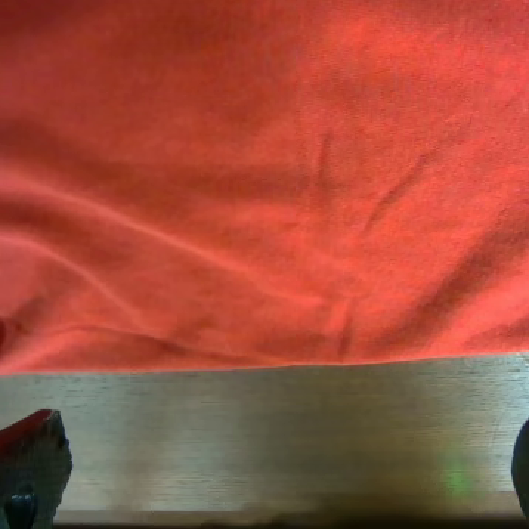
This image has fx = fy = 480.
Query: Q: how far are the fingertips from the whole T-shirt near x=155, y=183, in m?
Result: 0.118 m.
